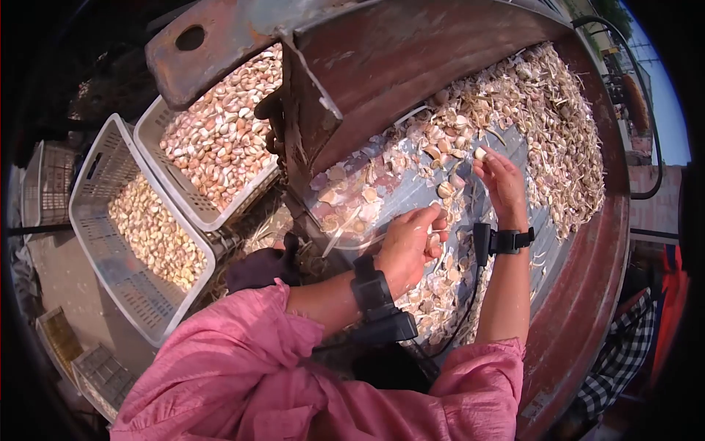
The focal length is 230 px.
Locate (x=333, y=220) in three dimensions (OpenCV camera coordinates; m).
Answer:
(-0.025, 0.000, 0.297)

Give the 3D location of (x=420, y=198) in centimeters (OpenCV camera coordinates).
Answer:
(10.7, -3.4, 34.5)

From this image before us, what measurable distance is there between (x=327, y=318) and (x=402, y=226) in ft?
0.44

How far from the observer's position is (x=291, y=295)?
229 millimetres

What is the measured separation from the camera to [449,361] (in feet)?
0.99

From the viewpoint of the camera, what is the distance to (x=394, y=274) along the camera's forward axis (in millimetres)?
224

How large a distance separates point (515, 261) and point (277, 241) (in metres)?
0.62

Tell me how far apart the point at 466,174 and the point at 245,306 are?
1.340 feet

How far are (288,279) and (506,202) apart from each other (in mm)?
335

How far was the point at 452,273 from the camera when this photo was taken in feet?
1.19

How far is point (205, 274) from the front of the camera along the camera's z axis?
0.36 m

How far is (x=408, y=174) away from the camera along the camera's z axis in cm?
34.0

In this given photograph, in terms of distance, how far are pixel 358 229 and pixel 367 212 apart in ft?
0.09

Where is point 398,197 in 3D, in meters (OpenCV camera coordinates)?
(0.070, -0.034, 0.336)

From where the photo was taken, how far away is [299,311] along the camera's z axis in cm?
21.2

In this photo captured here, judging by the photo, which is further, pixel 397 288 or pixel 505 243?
pixel 505 243

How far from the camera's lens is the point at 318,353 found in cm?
57.5

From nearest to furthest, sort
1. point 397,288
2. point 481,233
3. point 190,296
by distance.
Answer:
point 397,288, point 481,233, point 190,296

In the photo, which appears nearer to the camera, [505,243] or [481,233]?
[505,243]

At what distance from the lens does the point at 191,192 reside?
1.408 feet

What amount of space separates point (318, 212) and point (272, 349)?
18.4 centimetres

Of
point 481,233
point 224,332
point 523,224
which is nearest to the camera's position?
point 224,332

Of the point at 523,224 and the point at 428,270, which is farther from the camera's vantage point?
the point at 428,270
